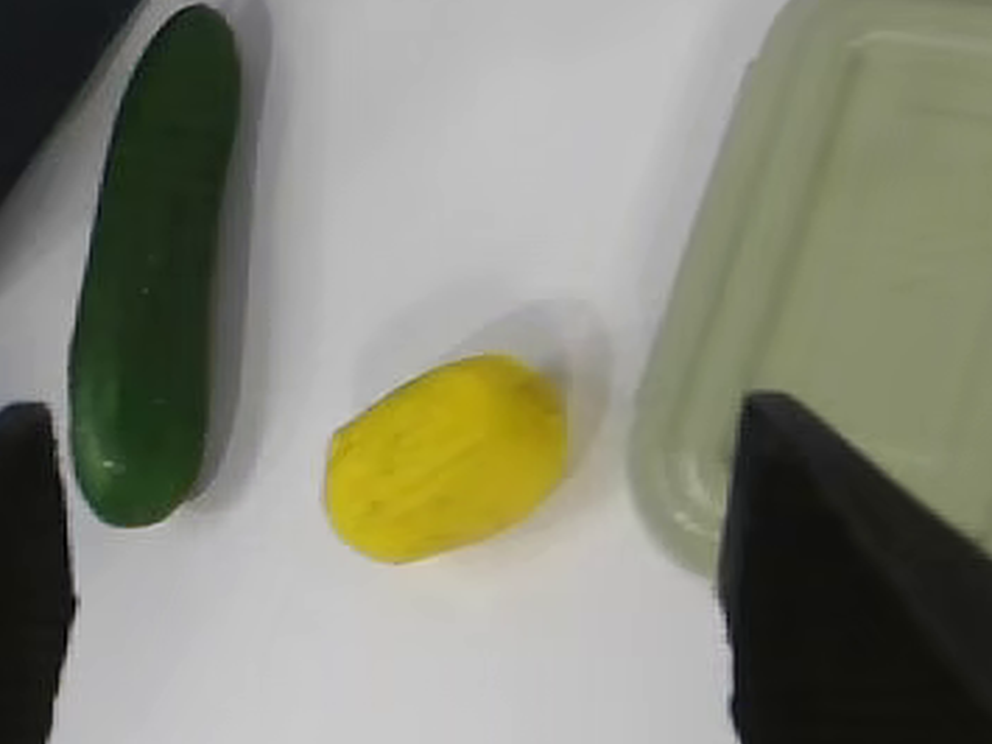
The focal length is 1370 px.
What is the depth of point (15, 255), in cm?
51.3
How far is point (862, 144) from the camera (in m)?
0.28
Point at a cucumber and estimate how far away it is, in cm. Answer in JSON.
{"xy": [157, 269], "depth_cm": 43.2}
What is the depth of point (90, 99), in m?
0.52
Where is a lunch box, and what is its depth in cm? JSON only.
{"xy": [965, 255], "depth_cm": 26.6}
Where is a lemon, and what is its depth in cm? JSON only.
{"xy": [445, 457], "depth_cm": 34.4}
